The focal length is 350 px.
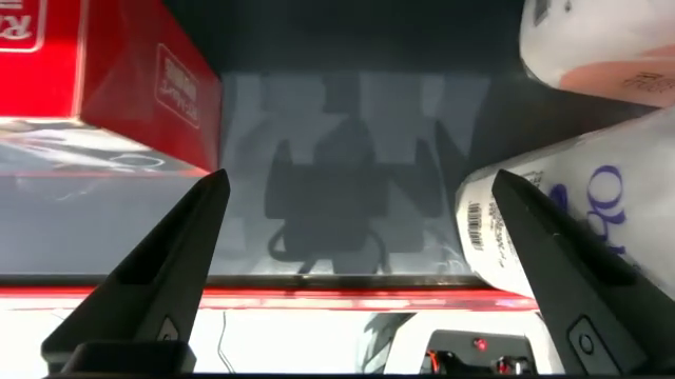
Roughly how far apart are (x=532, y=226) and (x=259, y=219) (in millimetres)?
158

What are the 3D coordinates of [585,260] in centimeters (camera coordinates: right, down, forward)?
(6.2, 1.7, 8.6)

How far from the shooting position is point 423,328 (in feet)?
2.785

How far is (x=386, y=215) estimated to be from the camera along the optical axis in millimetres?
222

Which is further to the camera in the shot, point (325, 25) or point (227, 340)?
point (227, 340)

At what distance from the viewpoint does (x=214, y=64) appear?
23.1 cm

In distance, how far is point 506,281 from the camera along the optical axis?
0.172m

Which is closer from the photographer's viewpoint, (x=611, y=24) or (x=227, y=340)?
(x=611, y=24)

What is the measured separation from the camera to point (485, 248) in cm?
18.1

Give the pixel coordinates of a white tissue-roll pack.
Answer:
(591,211)

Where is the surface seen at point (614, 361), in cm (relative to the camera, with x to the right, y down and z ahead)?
(5.6, 3.4, 7.0)

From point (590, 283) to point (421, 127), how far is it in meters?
0.165

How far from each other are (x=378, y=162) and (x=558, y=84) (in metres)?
0.122

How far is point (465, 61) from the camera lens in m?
0.235

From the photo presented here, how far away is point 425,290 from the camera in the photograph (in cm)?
21.8

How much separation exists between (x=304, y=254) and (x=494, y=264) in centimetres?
10.9

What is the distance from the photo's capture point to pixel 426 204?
0.224m

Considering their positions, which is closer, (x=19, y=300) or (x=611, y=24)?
(x=611, y=24)

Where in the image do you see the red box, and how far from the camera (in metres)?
[105, 73], 0.113 metres
